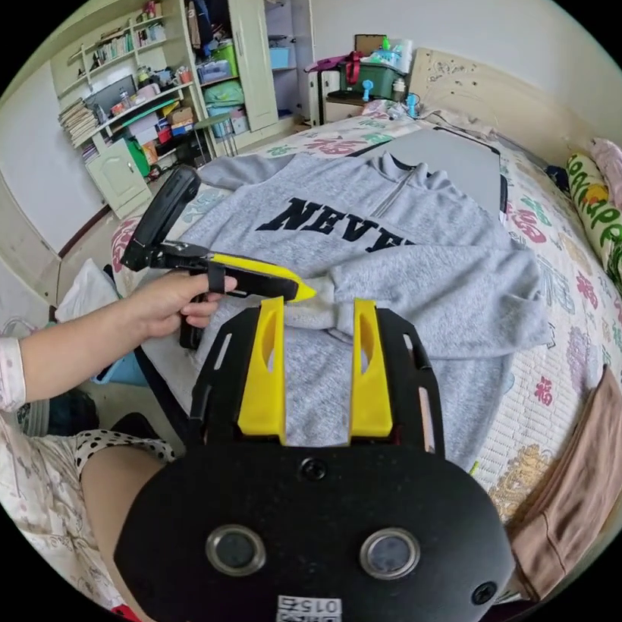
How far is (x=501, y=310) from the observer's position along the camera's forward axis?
40.0cm

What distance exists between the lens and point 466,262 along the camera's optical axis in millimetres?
465

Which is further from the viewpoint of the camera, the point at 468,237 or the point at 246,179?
the point at 246,179

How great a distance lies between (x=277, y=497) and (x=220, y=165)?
1248 mm

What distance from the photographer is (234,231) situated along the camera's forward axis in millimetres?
581

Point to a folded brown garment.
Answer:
(582, 482)

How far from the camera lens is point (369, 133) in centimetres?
110.5

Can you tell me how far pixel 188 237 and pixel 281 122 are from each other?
387.1 cm

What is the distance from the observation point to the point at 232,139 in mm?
2599

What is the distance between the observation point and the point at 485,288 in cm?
42.8

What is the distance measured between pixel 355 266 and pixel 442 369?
285 mm

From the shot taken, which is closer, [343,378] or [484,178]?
[343,378]

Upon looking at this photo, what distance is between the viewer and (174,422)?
0.368 metres

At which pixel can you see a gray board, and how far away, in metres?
(461, 155), 0.908 metres

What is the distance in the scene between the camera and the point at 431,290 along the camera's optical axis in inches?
17.06

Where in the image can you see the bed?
[560,292]

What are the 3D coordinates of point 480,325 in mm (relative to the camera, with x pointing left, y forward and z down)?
(-377, 389, 32)

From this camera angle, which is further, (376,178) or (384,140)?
(384,140)

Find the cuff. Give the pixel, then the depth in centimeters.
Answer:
(317, 315), 41.1 centimeters

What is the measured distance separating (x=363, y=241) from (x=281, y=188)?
39.6cm

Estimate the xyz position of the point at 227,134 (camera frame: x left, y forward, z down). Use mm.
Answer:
(1327, 2544, -2764)
